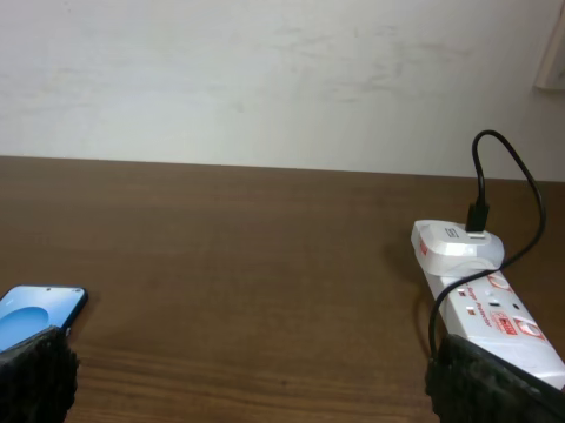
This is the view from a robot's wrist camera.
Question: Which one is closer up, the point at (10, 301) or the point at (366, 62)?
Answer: the point at (10, 301)

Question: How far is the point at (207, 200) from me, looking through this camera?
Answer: ~0.523 m

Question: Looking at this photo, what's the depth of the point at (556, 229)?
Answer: ~0.494 m

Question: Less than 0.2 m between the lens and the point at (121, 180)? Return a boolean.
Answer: false

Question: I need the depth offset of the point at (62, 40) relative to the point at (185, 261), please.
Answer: ~0.139 m

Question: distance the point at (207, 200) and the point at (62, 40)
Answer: ~0.326 m

